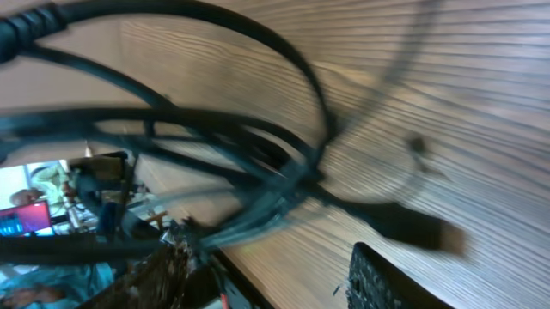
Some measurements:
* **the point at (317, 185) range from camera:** 32.5 cm
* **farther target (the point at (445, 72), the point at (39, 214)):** the point at (39, 214)
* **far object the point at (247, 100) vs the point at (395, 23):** the point at (247, 100)
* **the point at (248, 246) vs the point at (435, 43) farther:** the point at (248, 246)
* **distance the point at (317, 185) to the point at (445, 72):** 17.1 cm
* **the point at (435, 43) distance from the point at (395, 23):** 3.8 cm
